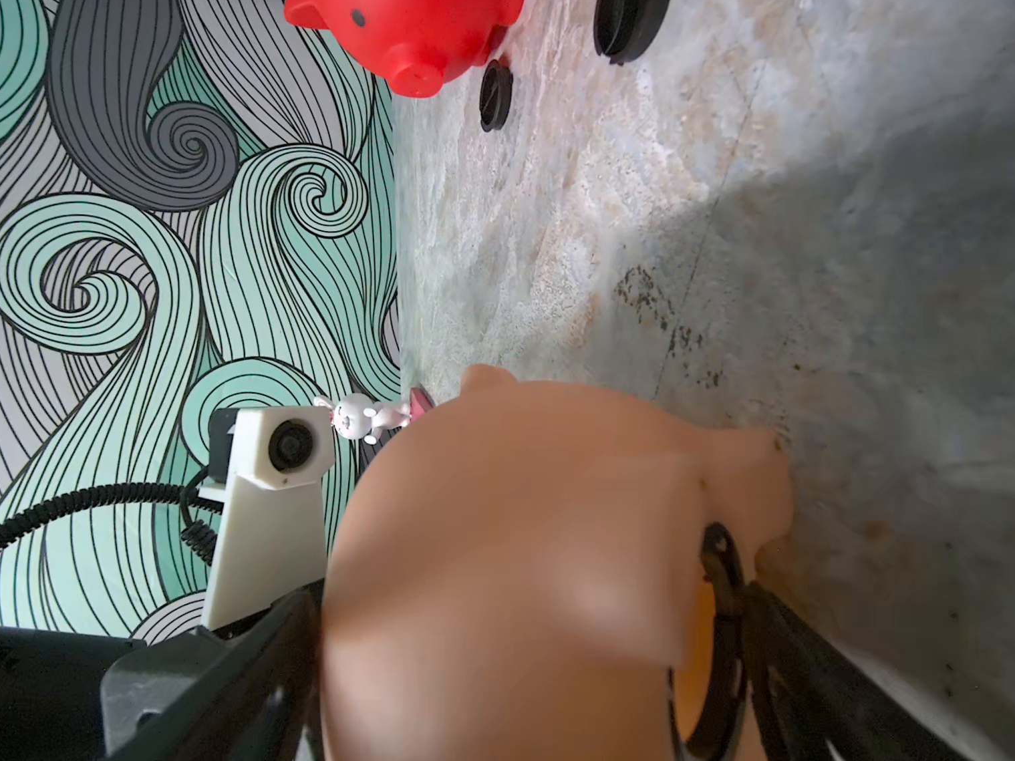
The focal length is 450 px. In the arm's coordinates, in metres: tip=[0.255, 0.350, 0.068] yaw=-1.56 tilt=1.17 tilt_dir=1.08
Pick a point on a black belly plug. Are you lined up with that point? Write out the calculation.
Black belly plug: at (635, 11)
Spot straight below the gripper: (744, 559)
Error right in the picture ~ -0.039 m
Error up in the picture ~ 0.164 m
Picture right, in the arm's axes = (cos(yaw), sin(yaw)) = (cos(-1.56), sin(-1.56)) = (0.011, -1.000)
Picture up, in the arm's axes = (-sin(yaw), cos(yaw)) = (1.000, 0.011)
Move = error right * picture right + error up * picture up = -0.039 * (0.011, -1.000) + 0.164 * (1.000, 0.011) = (0.164, 0.041) m
Goal = tip + move = (0.255, 0.350) + (0.164, 0.041) = (0.419, 0.391) m
Length of the move = sqrt(0.164**2 + 0.041**2) = 0.169 m
Lined up (within 0.02 m)? 0.169 >= 0.02, so no
